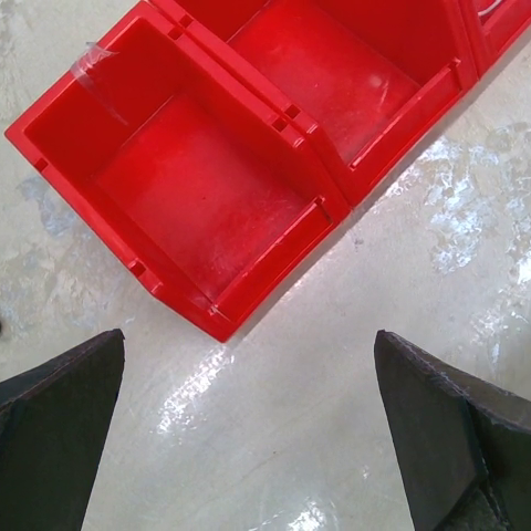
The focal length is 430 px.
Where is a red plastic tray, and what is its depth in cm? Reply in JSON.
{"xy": [201, 188], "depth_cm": 32.0}
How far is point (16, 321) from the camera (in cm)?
32.3
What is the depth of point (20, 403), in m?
0.085
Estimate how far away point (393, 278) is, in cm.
29.9
